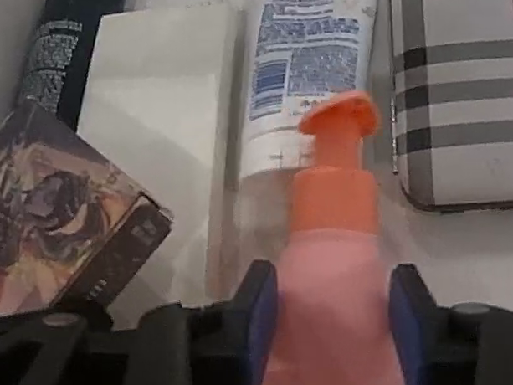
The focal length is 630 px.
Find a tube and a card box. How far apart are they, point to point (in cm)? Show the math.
Tube: pixel (309, 62), depth: about 23.3 cm
Card box: pixel (17, 228), depth: about 14.7 cm
Offset across the image: about 8.9 cm
Depth offset = 23.3 - 14.7 = 8.6 cm
Straight-line distance = sqrt(offset across the image^2 + depth offset^2) = sqrt(8.9^2 + 8.6^2) = 12.4 cm
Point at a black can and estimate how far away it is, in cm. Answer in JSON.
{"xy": [62, 35], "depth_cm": 25.3}
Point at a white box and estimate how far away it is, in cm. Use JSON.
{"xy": [159, 78], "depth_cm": 23.5}
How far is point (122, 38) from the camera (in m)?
0.247
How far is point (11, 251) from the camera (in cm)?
14.3
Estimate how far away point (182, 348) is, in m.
0.083
